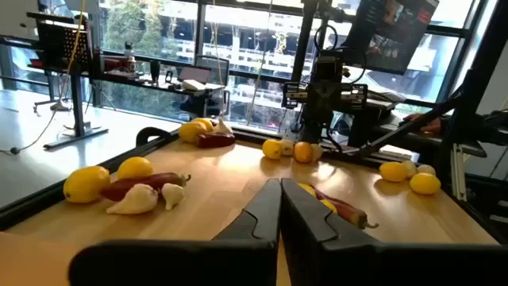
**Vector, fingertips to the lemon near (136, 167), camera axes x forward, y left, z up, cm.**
32.8, 21.4, -1.8

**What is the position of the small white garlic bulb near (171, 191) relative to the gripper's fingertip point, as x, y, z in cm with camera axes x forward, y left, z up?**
29.5, 14.3, -5.3

